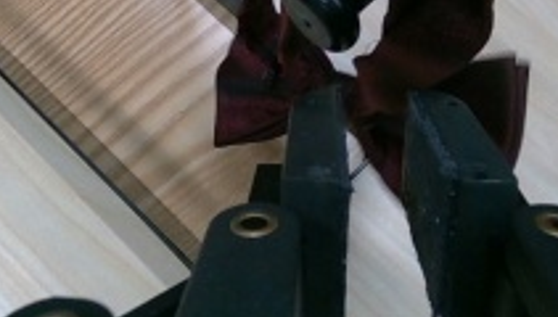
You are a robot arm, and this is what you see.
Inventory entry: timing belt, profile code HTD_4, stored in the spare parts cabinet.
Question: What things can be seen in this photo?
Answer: Gripper jaws, fabric bow, wooden surfaces

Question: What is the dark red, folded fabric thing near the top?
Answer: A bow

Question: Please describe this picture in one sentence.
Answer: A black robot gripper with two jaws is held over a dark red fabric bow on a pale wooden surface, with a browner wooden panel or board to the left.

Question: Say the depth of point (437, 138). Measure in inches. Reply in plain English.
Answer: Point (437, 138) lies at roughly 3.3in from the camera.

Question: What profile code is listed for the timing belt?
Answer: HTD_4

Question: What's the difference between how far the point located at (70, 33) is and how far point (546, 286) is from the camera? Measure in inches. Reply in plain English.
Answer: Relative to the camera, the point located at (70, 33) is deeper than point (546, 286) by 8.6in.

